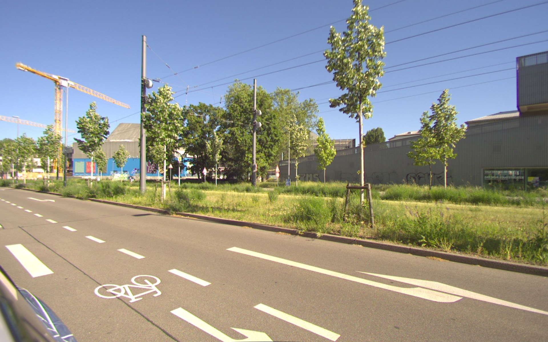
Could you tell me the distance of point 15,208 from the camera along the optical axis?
13.0 m

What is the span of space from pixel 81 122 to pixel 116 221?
13.8 meters

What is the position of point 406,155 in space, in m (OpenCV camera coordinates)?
(17.10, -1.83, 35.70)

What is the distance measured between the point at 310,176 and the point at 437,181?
18097mm

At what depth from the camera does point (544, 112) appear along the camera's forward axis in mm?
29482

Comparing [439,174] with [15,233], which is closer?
[15,233]

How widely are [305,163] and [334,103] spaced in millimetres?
39344

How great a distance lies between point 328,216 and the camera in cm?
760

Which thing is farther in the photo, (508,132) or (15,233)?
(508,132)

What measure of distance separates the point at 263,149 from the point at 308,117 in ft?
63.6

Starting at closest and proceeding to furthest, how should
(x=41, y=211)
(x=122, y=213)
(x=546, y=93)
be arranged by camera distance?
(x=122, y=213), (x=41, y=211), (x=546, y=93)

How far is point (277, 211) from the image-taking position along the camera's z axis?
10.2m

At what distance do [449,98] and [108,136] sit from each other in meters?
21.9

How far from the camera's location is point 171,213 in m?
10.2

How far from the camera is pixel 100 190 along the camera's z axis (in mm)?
18272

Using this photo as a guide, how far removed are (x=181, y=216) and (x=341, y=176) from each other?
34882mm

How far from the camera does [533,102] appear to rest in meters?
27.5

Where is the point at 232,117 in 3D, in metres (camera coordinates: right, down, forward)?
(-6.48, -8.96, 49.70)

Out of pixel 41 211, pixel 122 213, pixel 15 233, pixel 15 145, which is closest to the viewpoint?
pixel 15 233

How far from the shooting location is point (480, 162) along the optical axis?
30.4 m

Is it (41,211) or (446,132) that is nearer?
(41,211)

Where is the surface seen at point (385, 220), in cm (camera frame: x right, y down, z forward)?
(297, 126, 730)

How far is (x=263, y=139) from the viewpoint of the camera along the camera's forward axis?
1814 inches
